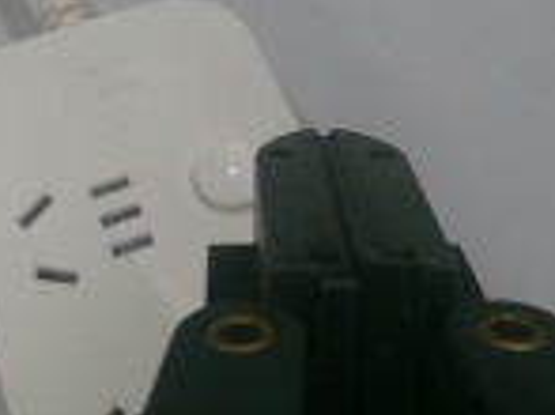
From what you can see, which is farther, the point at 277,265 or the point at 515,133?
the point at 515,133

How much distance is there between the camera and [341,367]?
77mm

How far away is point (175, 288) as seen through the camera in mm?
146

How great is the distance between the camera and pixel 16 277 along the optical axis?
0.145 metres

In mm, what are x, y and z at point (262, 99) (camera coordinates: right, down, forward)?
(-3, -22, 165)

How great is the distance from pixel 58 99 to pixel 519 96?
0.115 metres

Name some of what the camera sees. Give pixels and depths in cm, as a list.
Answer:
- round white button (220,167): 15.5 cm
- power strip (58,164): 15.4 cm

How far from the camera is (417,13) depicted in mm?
217

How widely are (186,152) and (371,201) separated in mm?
75

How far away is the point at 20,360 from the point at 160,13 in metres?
0.077

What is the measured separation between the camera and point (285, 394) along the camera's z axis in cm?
6.5

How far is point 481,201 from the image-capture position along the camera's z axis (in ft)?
0.639

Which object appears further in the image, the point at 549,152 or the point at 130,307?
the point at 549,152

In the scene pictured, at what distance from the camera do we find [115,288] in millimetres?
145

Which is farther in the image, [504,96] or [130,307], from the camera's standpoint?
[504,96]

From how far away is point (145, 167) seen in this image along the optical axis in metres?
0.156

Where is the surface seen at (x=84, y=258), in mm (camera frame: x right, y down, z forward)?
(-35, 9, 147)
